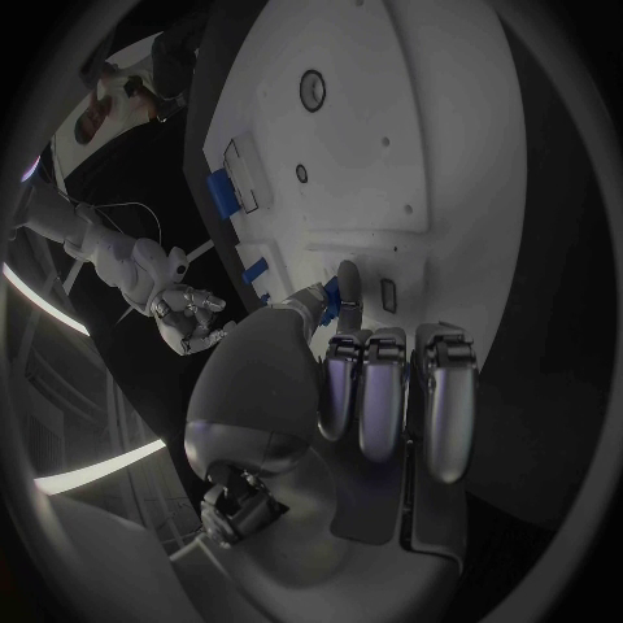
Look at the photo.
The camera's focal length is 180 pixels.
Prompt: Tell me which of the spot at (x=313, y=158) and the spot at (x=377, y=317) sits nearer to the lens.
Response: the spot at (x=313, y=158)

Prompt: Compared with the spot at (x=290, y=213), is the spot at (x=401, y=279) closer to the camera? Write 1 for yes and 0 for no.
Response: 1

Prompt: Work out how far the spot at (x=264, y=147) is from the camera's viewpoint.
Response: 12.9 centimeters

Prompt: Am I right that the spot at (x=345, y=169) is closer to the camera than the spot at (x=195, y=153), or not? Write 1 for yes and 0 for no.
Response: 1

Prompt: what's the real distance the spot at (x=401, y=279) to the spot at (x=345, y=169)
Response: 6.4 centimeters

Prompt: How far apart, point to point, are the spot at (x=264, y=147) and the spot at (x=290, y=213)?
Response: 5.7 centimeters

